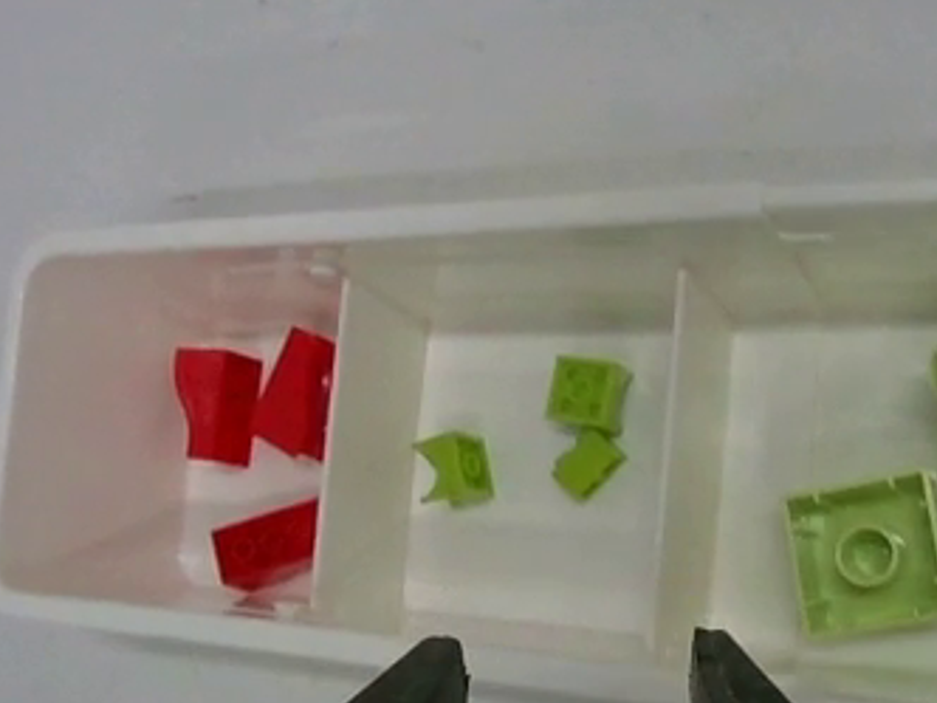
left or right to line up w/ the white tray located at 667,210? For alignment with the white tray located at 667,210, the direction of travel is right.
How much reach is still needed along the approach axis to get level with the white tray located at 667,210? The axial distance from the jaws to the white tray located at 667,210 is 0.103 meters.
